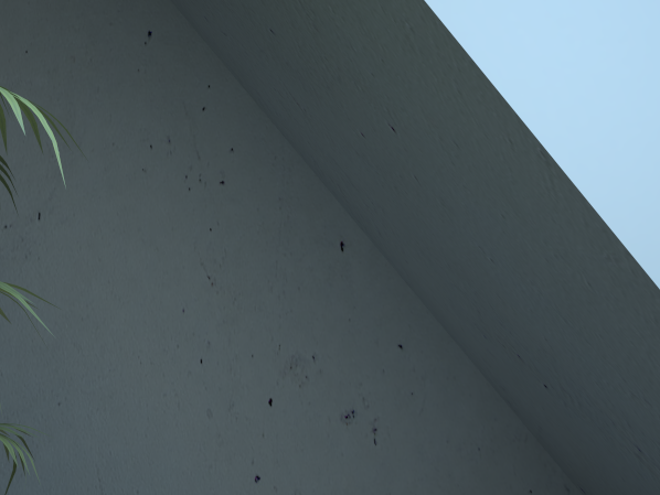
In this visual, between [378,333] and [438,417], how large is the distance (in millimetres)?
230

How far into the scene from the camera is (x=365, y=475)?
2167 millimetres

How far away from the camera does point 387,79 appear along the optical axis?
1.29 m

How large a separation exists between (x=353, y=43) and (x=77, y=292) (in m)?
1.00

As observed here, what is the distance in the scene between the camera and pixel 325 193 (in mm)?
2142

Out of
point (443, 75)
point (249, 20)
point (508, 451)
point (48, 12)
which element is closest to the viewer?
point (443, 75)

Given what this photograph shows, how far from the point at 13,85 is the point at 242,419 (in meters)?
0.86

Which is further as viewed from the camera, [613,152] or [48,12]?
[48,12]

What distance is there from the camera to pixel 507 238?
4.50ft

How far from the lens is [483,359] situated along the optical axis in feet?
6.85

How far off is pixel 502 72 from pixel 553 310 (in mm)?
504

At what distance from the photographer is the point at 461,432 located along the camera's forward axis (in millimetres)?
2210

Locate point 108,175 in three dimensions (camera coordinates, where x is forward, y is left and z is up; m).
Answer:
(2.05, 0.47, 0.15)

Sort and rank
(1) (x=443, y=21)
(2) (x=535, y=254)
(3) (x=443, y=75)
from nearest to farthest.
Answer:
(1) (x=443, y=21) → (3) (x=443, y=75) → (2) (x=535, y=254)

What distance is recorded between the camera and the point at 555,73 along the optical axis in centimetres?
105

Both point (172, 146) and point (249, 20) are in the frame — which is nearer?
point (249, 20)

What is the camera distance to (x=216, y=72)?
2091mm

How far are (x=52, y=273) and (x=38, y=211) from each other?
0.45 feet

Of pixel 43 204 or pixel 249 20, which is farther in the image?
pixel 43 204

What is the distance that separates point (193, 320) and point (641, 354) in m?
1.06

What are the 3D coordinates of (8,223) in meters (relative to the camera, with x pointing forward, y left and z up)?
(2.01, 0.67, 0.05)

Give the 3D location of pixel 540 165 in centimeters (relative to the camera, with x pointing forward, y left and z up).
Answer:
(109, -23, 9)

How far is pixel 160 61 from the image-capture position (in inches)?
81.3
